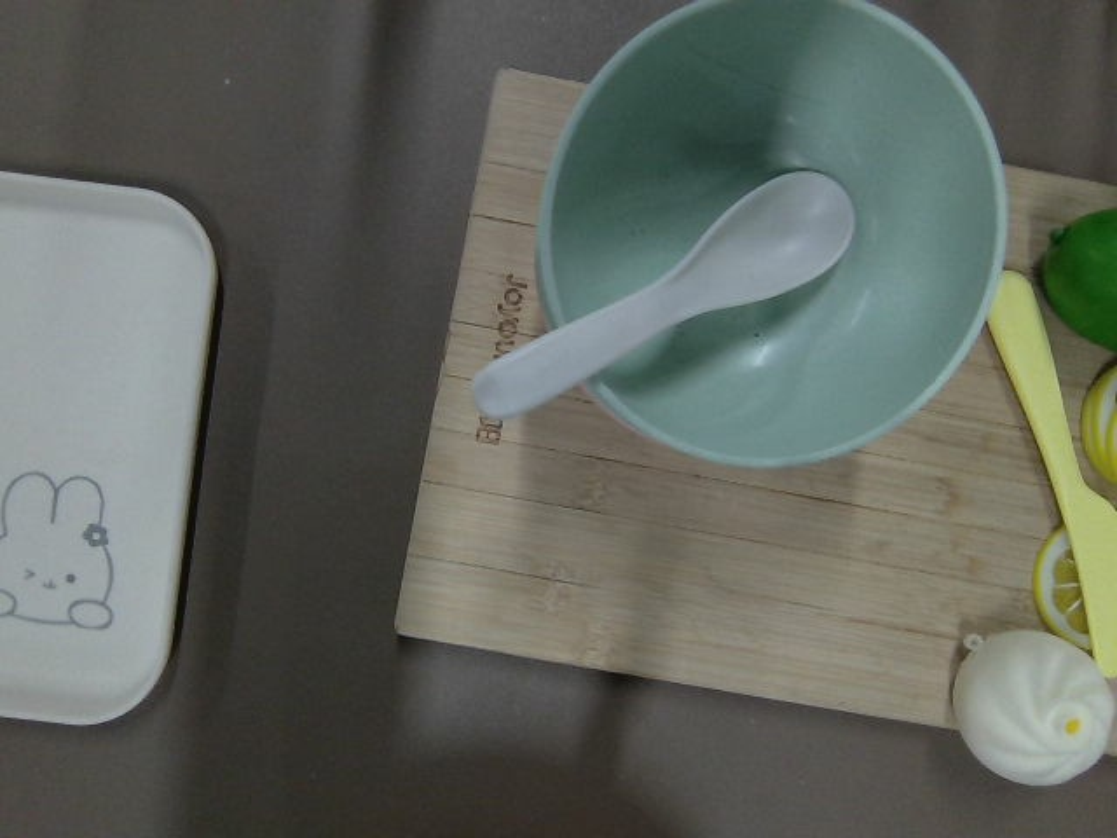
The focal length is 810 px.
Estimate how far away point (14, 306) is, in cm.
33.7
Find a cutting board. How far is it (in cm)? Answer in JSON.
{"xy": [698, 559], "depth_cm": 33.3}
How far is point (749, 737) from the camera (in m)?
0.34
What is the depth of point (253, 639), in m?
0.34
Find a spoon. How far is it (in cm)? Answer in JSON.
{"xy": [768, 229], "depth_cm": 27.0}
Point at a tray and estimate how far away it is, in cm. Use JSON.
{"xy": [88, 439], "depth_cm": 33.7}
